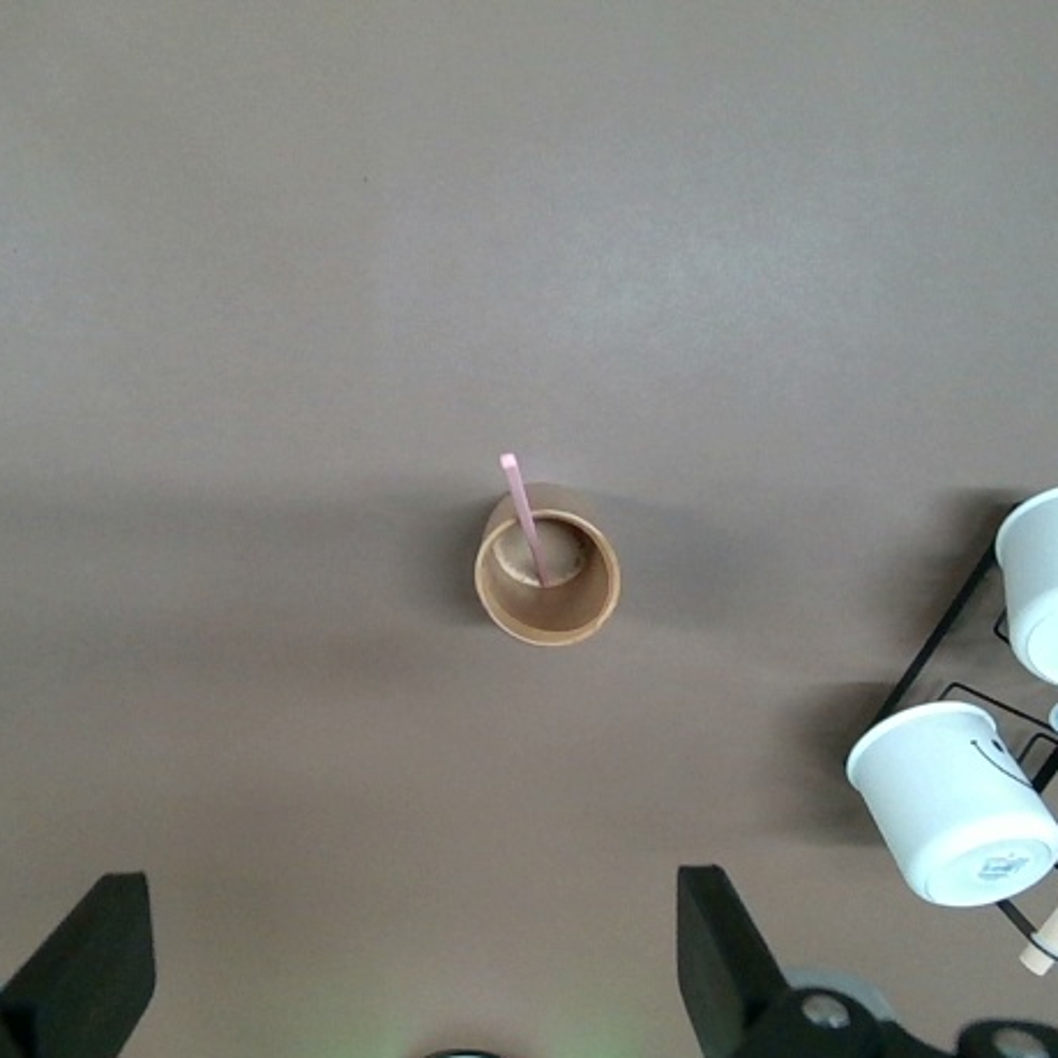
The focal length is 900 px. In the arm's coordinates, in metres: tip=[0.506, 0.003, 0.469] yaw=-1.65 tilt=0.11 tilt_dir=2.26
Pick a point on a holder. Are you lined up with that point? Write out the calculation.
Holder: at (547, 579)
Spot straight below the gripper: (506, 516)
Offset right in the image ≈ 0.028 m
Offset up in the image ≈ -0.039 m
Image right, in the arm's axes = (cos(yaw), sin(yaw)) = (cos(-1.65), sin(-1.65)) = (-0.079, -0.997)
Image up, in the arm's axes = (-sin(yaw), cos(yaw)) = (0.997, -0.079)
Move = offset right · image right + offset up · image up = 0.028 · (-0.079, -0.997) + (-0.039) · (0.997, -0.079) = (-0.041, -0.025) m
Target = tip + move = (0.506, 0.003) + (-0.041, -0.025) = (0.465, -0.022) m
Distance to move = √((-0.041)² + (-0.025)²) = 0.048 m
Lined up (within 0.02 m)? 0.048 ≥ 0.02, so no
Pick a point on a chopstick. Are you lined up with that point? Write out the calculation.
Chopstick: at (512, 475)
Spot straight below the gripper: (506, 516)
Offset right in the image ≈ 0.008 m
Offset up in the image ≈ 0.038 m
Image right, in the arm's axes = (cos(yaw), sin(yaw)) = (cos(-1.65), sin(-1.65)) = (-0.079, -0.997)
Image up, in the arm's axes = (-sin(yaw), cos(yaw)) = (0.997, -0.079)
Move = offset right · image right + offset up · image up = 0.008 · (-0.079, -0.997) + 0.038 · (0.997, -0.079) = (0.037, -0.011) m
Target = tip + move = (0.506, 0.003) + (0.037, -0.011) = (0.543, -0.008) m
Distance to move = √(0.037² + (-0.011)²) = 0.039 m
Lined up (within 0.02 m)? 0.039 ≥ 0.02, so no
